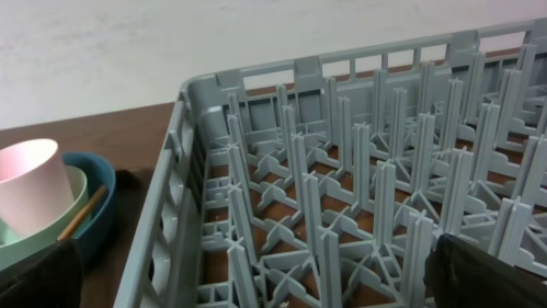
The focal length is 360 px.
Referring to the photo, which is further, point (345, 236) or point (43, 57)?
point (43, 57)

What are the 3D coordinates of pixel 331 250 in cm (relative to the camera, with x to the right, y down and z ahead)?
(3.4, 5.6, 21.4)

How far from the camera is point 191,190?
0.330m

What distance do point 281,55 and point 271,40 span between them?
31 millimetres

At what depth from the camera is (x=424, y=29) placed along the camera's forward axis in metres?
0.589

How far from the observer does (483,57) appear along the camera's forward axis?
1.375 feet

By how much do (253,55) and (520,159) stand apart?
0.392 metres

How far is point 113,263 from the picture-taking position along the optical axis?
0.322 m

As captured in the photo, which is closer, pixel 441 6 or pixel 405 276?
pixel 405 276

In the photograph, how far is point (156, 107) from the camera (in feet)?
1.992

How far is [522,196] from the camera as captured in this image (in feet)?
0.901

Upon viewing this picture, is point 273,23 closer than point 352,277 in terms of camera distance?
No

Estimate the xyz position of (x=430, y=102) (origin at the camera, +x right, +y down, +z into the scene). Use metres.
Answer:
(0.179, -0.060, 0.418)

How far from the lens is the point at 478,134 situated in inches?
12.52

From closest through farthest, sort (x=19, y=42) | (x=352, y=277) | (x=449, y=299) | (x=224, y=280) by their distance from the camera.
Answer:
(x=449, y=299)
(x=352, y=277)
(x=224, y=280)
(x=19, y=42)

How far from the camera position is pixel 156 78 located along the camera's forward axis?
0.593 m

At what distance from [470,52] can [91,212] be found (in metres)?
0.455

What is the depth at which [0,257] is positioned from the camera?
0.290 meters

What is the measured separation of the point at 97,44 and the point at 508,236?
588 mm

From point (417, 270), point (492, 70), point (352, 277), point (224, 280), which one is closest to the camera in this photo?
point (417, 270)

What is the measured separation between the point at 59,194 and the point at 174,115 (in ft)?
0.429

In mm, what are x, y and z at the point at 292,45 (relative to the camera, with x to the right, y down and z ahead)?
(30, -180, 584)

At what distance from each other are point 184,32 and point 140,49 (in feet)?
0.261
